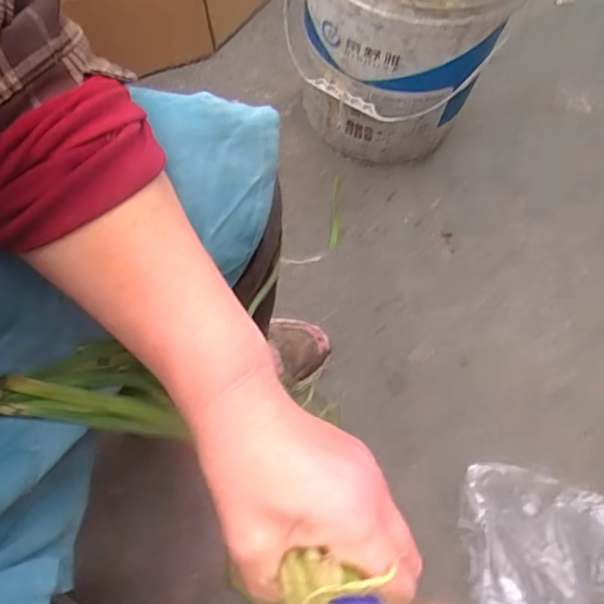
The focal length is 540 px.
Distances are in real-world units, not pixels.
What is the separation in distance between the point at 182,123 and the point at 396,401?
0.537 metres

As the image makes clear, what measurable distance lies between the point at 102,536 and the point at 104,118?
1.866 feet

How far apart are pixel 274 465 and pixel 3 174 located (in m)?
0.180

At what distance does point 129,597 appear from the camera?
2.129 feet

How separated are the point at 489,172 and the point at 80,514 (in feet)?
2.420

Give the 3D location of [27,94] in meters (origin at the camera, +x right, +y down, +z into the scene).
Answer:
(-0.125, -0.095, 0.237)

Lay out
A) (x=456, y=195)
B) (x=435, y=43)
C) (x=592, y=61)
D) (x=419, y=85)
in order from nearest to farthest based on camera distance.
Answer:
1. (x=435, y=43)
2. (x=419, y=85)
3. (x=456, y=195)
4. (x=592, y=61)

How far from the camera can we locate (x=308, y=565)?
242 millimetres

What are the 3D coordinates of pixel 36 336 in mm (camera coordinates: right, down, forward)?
(-163, 20, 335)

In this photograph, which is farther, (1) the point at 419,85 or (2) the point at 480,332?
(2) the point at 480,332

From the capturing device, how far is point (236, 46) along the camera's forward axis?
1.053 metres

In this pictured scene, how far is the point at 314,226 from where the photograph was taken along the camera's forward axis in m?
0.834

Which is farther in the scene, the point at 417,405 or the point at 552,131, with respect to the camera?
the point at 552,131

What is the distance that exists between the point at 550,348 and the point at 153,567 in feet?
1.920

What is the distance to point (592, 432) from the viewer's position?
73.5 centimetres

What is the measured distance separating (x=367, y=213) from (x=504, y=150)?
25.1 cm

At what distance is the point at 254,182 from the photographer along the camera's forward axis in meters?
0.323

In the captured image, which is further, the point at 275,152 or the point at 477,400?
the point at 477,400

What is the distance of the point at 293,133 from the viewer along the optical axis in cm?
91.8

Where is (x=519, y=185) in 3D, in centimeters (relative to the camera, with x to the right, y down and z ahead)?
(35.0, -18.9, 85.7)

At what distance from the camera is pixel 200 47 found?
0.959 metres

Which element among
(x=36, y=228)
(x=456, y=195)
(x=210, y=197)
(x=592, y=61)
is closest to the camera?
(x=36, y=228)

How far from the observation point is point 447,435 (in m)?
0.729
